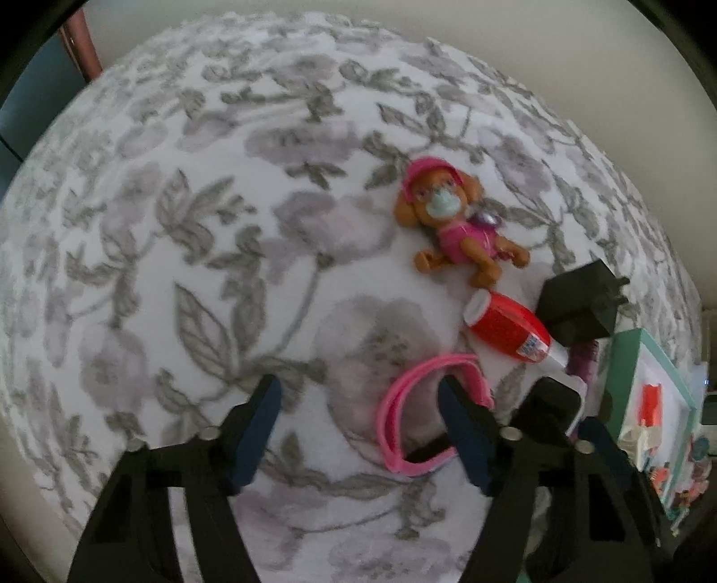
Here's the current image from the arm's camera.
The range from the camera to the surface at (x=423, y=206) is thirteen centimetres.
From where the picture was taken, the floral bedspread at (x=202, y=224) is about fourteen centimetres away.
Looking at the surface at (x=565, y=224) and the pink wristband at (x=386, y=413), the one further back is the surface at (x=565, y=224).
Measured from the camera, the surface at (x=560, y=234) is sixteen centimetres away.
